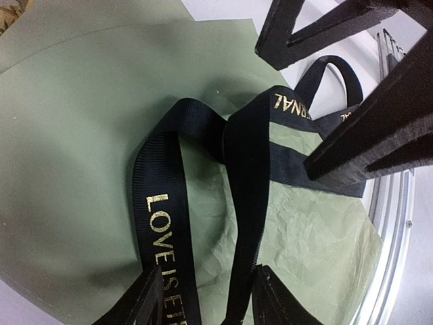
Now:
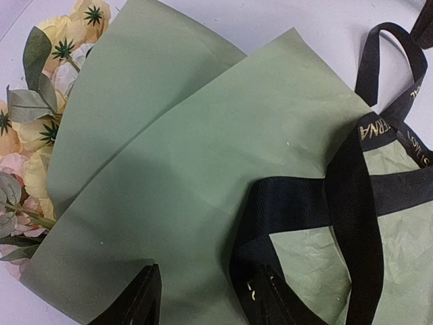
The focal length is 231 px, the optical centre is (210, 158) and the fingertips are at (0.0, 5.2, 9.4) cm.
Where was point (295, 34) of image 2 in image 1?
[250, 23]
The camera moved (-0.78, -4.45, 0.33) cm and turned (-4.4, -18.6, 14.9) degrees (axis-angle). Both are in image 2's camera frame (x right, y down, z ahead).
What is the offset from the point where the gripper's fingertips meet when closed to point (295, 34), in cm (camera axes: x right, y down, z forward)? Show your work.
Same point in image 1: (250, 23)
Lens distortion: too large to triangulate
Depth by eye ~ 13.5 cm
Right of the camera ~ 5.8 cm
Down from the camera ~ -8.5 cm
From the fingertips = (right, down, depth) - fingertips = (5.8, -8.5, 13.5) - (0.0, 5.2, 9.4) = (5.8, -13.7, 4.1) cm
Between the fingers? no
